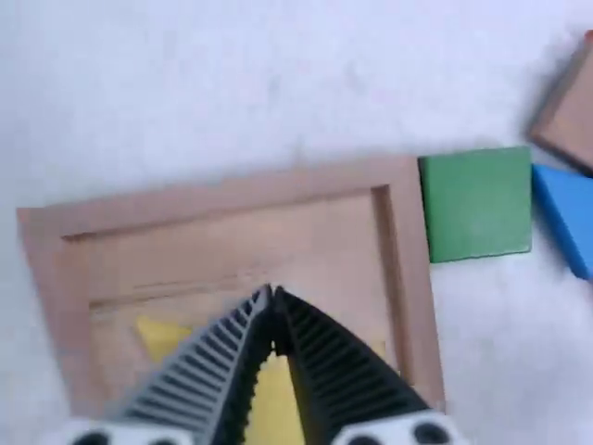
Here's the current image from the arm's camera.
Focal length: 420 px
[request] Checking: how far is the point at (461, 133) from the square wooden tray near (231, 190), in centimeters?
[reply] 7.3
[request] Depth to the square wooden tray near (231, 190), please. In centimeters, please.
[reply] 12.2
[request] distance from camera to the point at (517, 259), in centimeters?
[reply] 14.3
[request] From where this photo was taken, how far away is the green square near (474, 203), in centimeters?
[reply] 13.3
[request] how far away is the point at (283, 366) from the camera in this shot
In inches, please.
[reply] 5.4
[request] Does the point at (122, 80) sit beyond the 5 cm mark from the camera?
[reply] yes
